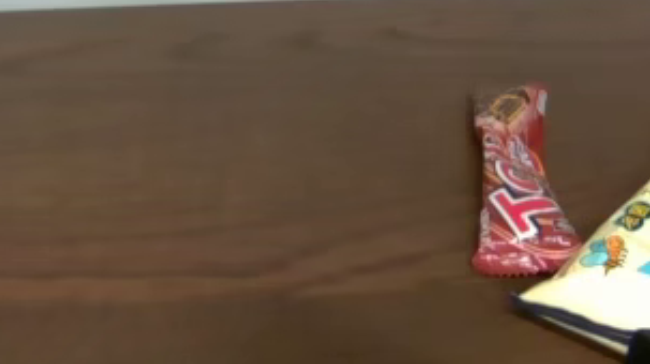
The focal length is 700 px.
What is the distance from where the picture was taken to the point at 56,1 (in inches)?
21.90

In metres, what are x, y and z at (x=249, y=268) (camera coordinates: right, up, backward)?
(-0.037, -0.042, -0.337)

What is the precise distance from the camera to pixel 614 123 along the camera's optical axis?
1.500 feet

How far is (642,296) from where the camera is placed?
0.943ft

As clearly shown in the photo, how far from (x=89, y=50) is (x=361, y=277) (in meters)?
0.293

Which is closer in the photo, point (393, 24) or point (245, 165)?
point (245, 165)

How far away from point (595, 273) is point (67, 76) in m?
0.358

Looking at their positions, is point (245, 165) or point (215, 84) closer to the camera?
point (245, 165)

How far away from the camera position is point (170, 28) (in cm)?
53.9

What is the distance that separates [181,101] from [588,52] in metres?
0.303

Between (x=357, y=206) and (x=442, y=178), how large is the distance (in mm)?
56

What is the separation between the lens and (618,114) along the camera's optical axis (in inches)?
18.29

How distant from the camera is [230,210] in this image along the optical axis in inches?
14.60

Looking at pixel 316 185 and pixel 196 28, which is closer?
pixel 316 185

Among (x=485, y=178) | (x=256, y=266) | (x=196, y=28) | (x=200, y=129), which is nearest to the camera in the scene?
(x=256, y=266)

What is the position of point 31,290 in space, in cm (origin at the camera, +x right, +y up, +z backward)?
(-13.9, -5.1, -31.8)

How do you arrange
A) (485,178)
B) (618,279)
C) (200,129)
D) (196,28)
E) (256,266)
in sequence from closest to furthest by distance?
(618,279)
(256,266)
(485,178)
(200,129)
(196,28)

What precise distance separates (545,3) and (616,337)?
1.256ft

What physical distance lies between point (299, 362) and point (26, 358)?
116mm

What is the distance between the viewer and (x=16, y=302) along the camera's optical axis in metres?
0.310

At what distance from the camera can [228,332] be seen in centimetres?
30.6

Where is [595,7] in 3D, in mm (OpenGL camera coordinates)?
(225, 147, -602)

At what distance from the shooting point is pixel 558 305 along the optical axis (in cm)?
30.1
